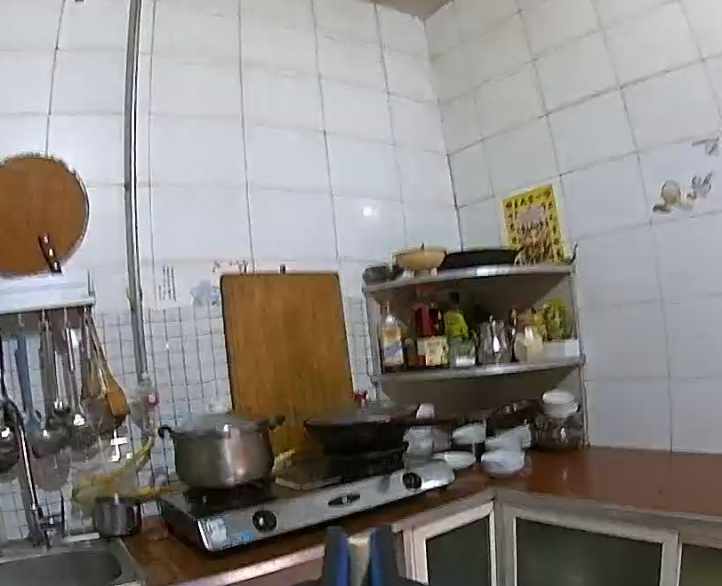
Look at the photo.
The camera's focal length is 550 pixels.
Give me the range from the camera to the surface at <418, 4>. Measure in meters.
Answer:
2.33 metres
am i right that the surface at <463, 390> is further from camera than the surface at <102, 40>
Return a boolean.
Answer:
true
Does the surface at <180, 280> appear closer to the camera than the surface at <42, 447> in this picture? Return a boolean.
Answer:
false
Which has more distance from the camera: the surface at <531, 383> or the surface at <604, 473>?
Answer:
the surface at <531, 383>
